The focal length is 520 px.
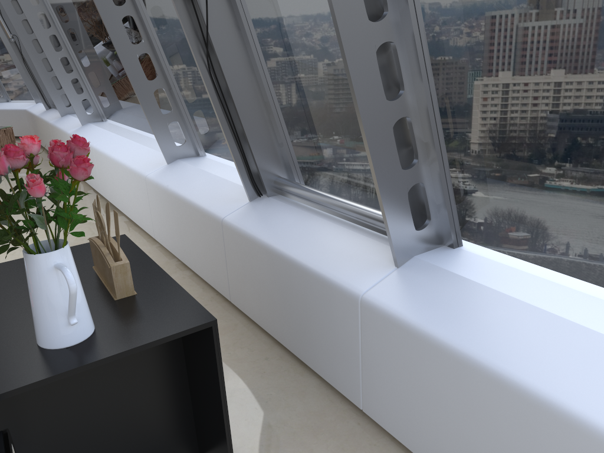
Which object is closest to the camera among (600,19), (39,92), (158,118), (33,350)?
(600,19)

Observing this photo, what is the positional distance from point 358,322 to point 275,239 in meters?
0.78

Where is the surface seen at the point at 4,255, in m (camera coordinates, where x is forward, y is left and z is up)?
(4.66, 2.65, -0.26)

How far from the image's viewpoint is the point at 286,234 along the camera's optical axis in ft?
9.29

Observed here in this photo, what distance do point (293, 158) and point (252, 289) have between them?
0.84 meters

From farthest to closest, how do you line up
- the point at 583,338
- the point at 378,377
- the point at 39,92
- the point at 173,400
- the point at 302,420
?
the point at 39,92 > the point at 302,420 > the point at 378,377 > the point at 173,400 > the point at 583,338

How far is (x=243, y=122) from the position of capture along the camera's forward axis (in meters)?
3.08

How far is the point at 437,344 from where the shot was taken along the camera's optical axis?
6.06ft

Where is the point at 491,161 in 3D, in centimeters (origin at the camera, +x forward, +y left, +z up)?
(195, -71, 24)

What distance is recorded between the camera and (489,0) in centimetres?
162

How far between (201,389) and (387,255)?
100 cm

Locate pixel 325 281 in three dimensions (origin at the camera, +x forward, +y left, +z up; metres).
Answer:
(2.38, -0.11, -0.25)

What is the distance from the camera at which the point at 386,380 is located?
216 centimetres

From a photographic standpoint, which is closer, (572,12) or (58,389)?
(572,12)

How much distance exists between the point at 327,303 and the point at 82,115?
614cm

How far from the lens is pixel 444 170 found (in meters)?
2.18

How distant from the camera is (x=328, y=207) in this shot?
113 inches

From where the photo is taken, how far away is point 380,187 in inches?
82.0

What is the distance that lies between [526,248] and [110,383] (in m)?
1.61

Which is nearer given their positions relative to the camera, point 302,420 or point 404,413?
point 404,413

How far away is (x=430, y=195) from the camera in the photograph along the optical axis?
2255 millimetres

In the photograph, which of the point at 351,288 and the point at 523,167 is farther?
the point at 351,288

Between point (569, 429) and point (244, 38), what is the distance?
2443mm
